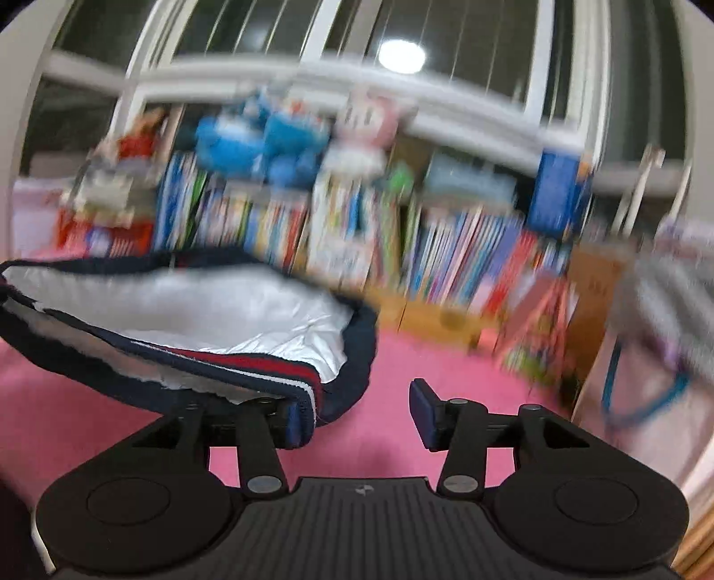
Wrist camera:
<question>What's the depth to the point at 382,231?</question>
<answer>71.8 cm or so.</answer>
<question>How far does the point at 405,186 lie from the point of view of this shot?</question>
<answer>I'd say 71.3 cm.</answer>
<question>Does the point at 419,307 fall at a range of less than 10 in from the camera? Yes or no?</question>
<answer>No</answer>
